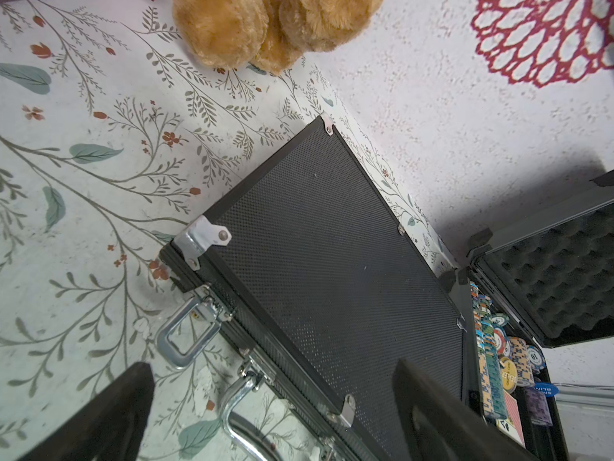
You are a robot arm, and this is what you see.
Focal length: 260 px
> Order pixel [78, 24] and pixel [452, 264] by distance to the camera: which is closest?
pixel [78, 24]
> Find how much deeper pixel [302, 108] is than pixel [202, 431] in this image. [centimeters] A rough figure will do.
18 centimeters
> Tell me the distance from the viewpoint to pixel [582, 219]. [centimeters] A rough figure will do.
38 centimeters
> what is distance between pixel [78, 24] and pixel [302, 108]
[centimeters] A rough figure will do.
23 centimeters
> Is distance camera to pixel [355, 91] smaller than 29 centimeters?
no
> depth from camera for pixel [33, 63]
[centimeters] A rough figure will do.
16 centimeters
> I'm wondering how far pixel [33, 63] is from pixel [355, 91]. [centimeters] A rough figure will do.
40 centimeters
